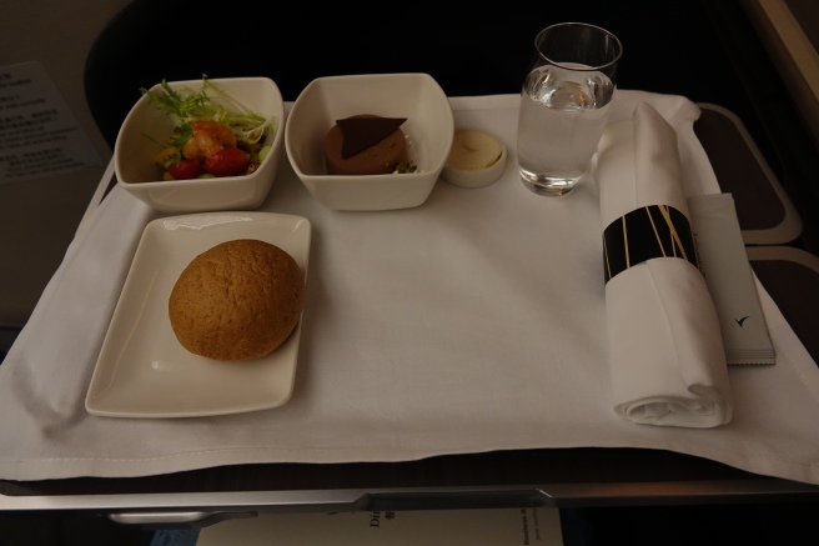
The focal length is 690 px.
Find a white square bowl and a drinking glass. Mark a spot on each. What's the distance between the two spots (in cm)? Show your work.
White square bowl: at (197, 190), depth: about 45.5 cm
Drinking glass: at (564, 105), depth: about 45.1 cm
Difference in the image plane: about 24.7 cm
Depth difference = 45.5 - 45.1 = 0.4 cm
Distance = sqrt(difference in the image plane^2 + depth difference^2) = sqrt(24.7^2 + 0.4^2) = 24.7 cm
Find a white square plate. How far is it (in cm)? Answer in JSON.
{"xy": [155, 345], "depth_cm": 41.7}
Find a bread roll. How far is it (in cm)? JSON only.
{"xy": [237, 300], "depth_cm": 40.0}
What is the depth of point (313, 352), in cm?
41.5
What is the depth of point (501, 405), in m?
0.39
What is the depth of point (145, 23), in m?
0.60
